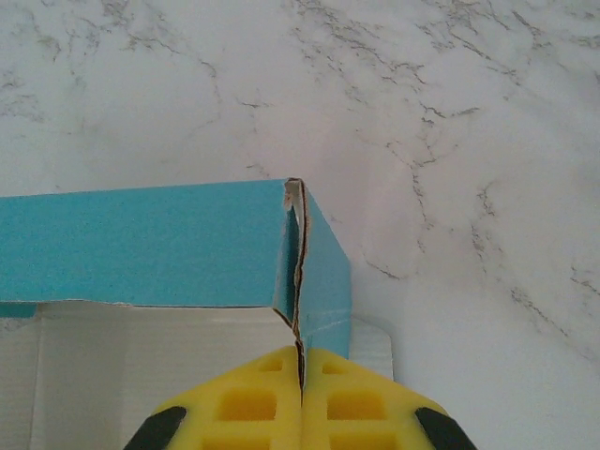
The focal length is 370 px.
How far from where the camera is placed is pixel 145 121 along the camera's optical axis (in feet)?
0.793

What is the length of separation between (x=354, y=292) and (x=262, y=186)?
0.431 feet

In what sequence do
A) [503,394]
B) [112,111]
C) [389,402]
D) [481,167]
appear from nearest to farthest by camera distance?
1. [389,402]
2. [503,394]
3. [481,167]
4. [112,111]

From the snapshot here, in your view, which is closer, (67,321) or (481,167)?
(481,167)

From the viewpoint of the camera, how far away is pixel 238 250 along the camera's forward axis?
0.231ft

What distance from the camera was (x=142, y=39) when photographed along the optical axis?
0.254 meters

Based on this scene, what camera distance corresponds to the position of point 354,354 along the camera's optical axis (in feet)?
0.618

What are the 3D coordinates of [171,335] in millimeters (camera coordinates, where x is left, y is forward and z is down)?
(74, 212, 62)

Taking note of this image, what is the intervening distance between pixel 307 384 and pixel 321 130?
168 millimetres

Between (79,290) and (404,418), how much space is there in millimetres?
65

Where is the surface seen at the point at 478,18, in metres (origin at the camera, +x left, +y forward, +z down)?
(-0.101, 0.207, -0.119)

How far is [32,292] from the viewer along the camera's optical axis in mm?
74

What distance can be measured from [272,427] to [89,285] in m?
0.044

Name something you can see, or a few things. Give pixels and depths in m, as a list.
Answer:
- paper box (141,244): 0.074 m

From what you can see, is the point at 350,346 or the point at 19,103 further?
the point at 19,103

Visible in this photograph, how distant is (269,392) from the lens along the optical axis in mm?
70

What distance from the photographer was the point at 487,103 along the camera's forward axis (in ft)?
0.650

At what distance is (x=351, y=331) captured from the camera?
19.0 cm
